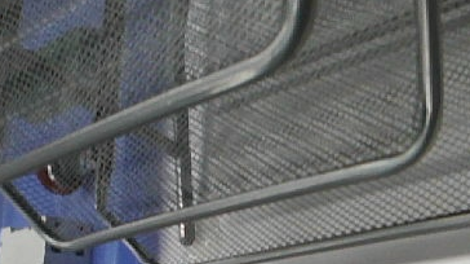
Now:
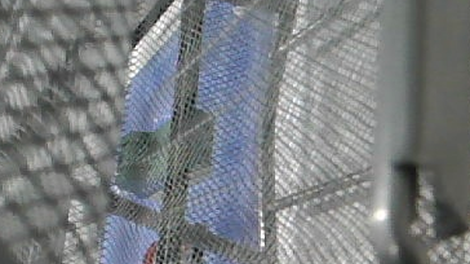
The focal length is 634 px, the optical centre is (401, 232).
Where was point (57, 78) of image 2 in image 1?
out of view
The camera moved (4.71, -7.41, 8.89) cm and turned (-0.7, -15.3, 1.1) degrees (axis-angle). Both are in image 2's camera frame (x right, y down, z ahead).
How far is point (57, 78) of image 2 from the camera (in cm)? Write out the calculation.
In image 1: out of view, so can't triangulate
Depth by eye ≈ 13.1 cm
